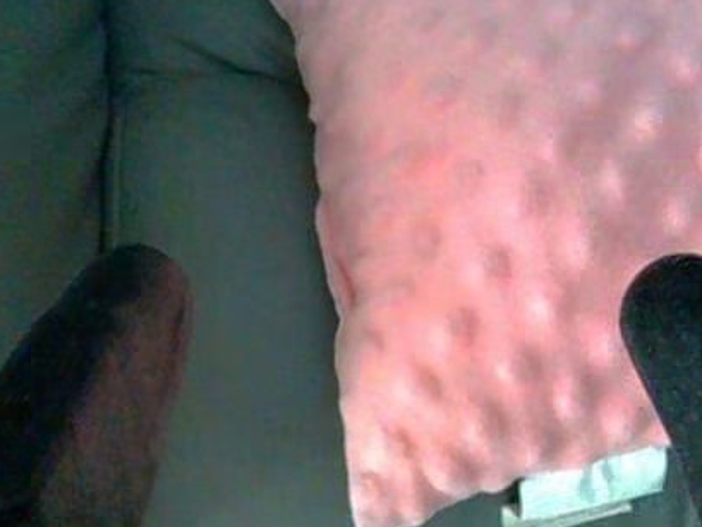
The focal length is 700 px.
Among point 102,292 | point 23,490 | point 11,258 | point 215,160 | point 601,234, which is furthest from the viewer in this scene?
point 215,160

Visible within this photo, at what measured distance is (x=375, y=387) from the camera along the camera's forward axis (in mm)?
210

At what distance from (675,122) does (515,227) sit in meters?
0.050

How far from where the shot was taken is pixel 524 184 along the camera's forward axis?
0.615 feet

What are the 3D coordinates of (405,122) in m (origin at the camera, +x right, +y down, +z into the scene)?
(0.017, -0.042, 0.209)

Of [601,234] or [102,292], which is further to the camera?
[601,234]

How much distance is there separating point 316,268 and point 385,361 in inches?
2.94

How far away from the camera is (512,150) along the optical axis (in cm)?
18.9

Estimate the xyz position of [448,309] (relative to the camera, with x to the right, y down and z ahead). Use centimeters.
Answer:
(2.8, 1.3, 19.6)

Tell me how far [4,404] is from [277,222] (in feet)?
0.703

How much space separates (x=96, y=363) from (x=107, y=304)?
10 mm

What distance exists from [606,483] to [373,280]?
12.0cm

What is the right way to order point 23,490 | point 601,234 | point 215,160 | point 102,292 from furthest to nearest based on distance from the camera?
1. point 215,160
2. point 601,234
3. point 102,292
4. point 23,490

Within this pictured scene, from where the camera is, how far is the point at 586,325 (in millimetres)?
186

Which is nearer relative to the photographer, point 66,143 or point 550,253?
point 550,253

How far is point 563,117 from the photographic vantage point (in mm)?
187

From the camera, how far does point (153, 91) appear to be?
0.308 m

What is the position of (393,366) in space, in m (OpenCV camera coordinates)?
(0.013, 0.030, 0.205)

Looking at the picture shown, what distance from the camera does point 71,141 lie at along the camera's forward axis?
280mm

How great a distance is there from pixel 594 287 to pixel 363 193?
0.076 m

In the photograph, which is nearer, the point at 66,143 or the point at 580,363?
the point at 580,363

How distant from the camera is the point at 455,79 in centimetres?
20.1

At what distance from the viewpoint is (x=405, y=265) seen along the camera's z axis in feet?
0.674
